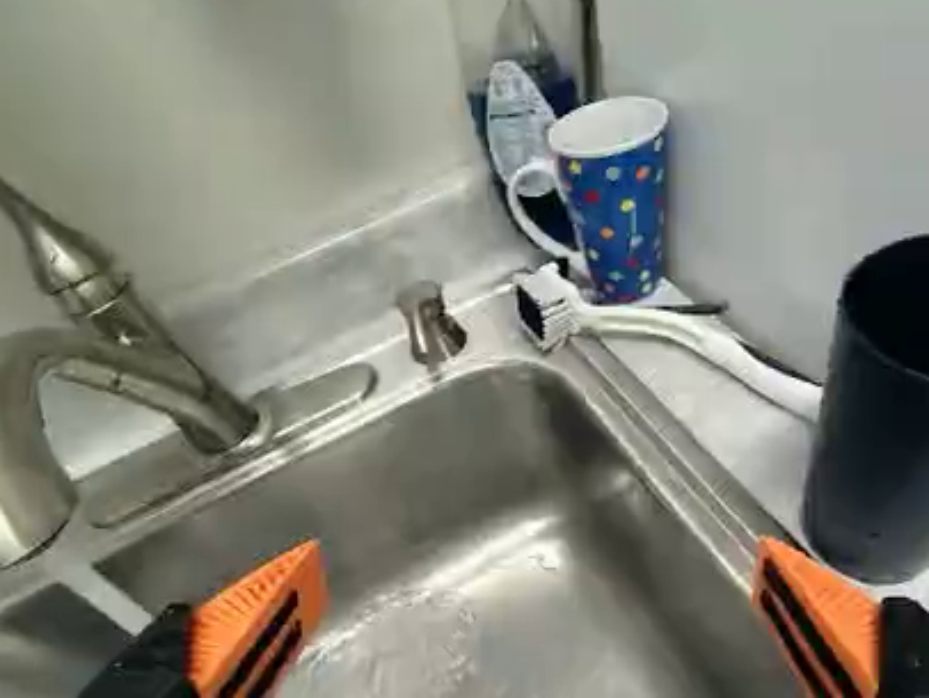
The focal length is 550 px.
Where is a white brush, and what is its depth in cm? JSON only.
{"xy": [554, 312], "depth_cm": 44.1}
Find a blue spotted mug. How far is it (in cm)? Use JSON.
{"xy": [607, 147], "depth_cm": 37.5}
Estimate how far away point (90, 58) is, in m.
0.36
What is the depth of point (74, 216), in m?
0.41
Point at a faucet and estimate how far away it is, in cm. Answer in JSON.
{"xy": [433, 330], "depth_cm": 47.9}
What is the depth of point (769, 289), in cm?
38.6
